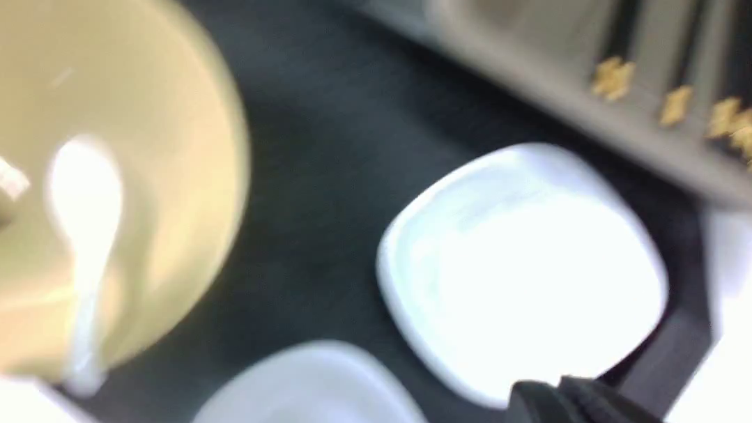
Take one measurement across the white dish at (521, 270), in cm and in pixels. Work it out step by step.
Physical span ≈ 13.3 cm
Edge pixels: (412, 347), (628, 207)
Span in pixels = √((628 − 412)² + (347 − 207)²) = 257 px
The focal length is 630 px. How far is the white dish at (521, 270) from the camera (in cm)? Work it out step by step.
Distance from the camera = focal length × physical span ÷ span in pixels = 630 × 13.3 ÷ 257 = 32.6 cm
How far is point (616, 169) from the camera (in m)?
0.335
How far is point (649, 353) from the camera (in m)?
0.314
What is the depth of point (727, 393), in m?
0.332
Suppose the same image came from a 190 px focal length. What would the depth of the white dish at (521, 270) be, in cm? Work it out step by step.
Distance from the camera = focal length × physical span ÷ span in pixels = 190 × 13.3 ÷ 257 = 9.8 cm
